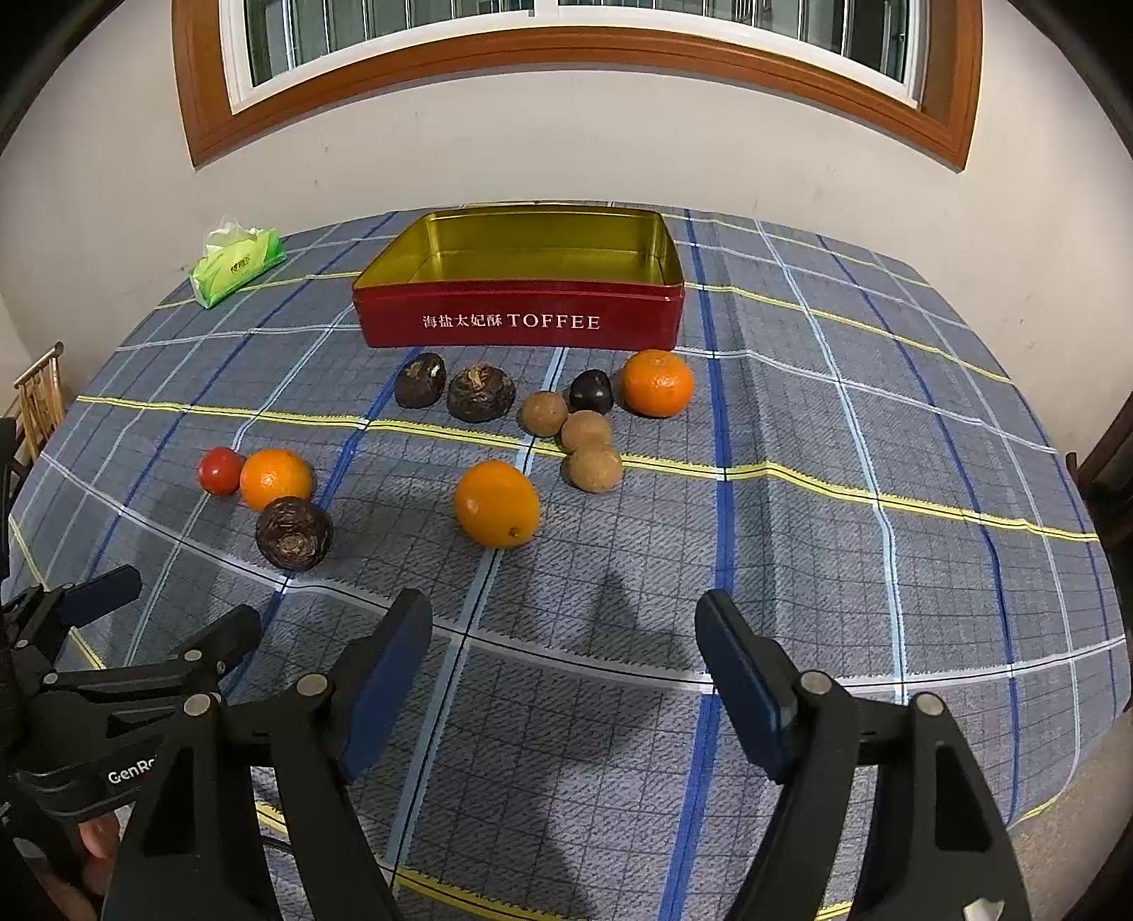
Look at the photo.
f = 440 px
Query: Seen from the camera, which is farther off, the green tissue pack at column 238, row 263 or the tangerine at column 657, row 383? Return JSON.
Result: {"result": "green tissue pack"}
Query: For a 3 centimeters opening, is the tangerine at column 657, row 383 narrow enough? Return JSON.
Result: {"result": false}
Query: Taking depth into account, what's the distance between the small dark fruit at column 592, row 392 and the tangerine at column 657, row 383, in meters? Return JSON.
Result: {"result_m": 0.04}
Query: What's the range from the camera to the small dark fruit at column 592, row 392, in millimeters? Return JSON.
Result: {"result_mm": 233}
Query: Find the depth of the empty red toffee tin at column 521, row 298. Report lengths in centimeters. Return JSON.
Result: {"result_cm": 26}
